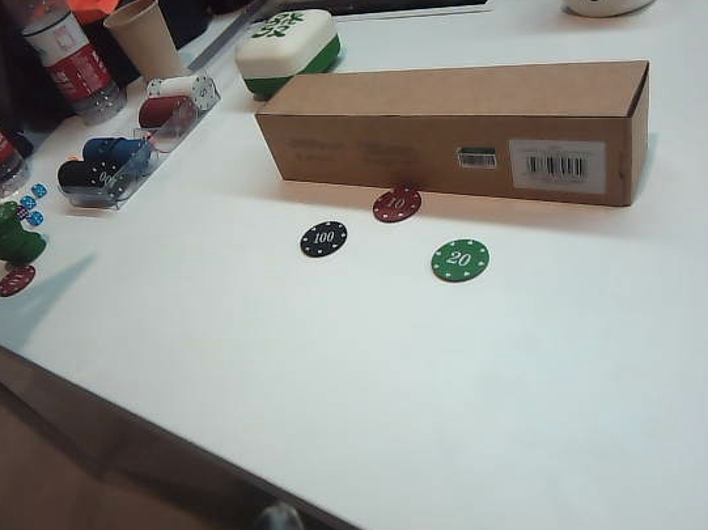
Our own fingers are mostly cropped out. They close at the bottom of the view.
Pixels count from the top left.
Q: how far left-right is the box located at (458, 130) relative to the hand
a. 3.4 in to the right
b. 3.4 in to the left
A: a. 3.4 in to the right
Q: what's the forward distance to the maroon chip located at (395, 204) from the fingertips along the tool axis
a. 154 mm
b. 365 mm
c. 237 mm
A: b. 365 mm
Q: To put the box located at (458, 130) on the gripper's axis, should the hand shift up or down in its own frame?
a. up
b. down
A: b. down
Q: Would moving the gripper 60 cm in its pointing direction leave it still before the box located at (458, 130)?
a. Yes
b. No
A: b. No
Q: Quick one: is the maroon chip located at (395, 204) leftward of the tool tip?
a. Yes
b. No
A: b. No
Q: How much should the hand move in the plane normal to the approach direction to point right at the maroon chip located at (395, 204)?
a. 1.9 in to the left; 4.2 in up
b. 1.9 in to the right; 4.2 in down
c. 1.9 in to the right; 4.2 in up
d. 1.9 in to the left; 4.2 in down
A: b. 1.9 in to the right; 4.2 in down
